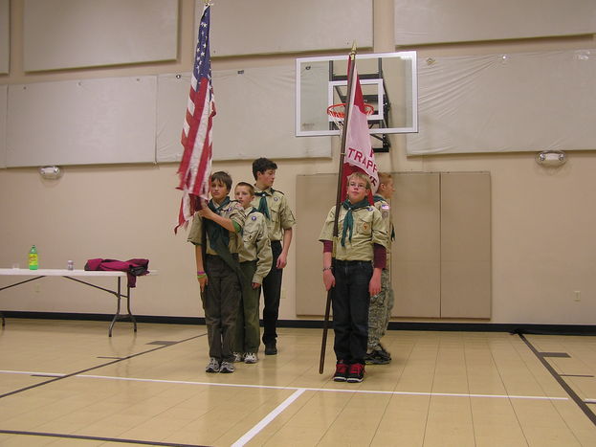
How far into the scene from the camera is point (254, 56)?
765 cm

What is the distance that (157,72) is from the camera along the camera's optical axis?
7.96 metres

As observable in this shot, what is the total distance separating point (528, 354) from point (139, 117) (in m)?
5.56

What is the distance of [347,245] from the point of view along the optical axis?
404 centimetres

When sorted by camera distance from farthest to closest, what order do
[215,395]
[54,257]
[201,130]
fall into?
[54,257], [201,130], [215,395]

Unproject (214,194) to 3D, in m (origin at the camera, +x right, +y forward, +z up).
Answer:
(-0.61, 4.36, 0.21)

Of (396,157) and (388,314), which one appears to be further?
(396,157)

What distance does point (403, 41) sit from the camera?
718cm

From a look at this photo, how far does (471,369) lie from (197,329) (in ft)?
11.8

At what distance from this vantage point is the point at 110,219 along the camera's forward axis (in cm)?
799

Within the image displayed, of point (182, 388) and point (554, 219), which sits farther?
point (554, 219)

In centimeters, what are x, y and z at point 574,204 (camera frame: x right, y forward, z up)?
(315, 680, 22)

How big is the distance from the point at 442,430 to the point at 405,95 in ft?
14.6

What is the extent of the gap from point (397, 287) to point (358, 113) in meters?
2.99

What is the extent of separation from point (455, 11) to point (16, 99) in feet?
19.7

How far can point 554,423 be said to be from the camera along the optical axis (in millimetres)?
3037

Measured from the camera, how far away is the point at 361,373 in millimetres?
4004

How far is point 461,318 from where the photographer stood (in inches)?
272

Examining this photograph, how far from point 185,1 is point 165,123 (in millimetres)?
1645

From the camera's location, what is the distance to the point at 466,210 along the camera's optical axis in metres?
6.94

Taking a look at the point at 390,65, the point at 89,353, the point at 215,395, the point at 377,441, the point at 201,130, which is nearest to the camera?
the point at 377,441

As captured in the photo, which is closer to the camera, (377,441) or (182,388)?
(377,441)

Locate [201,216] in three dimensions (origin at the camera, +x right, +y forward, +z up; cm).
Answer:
(-70, 430, 5)
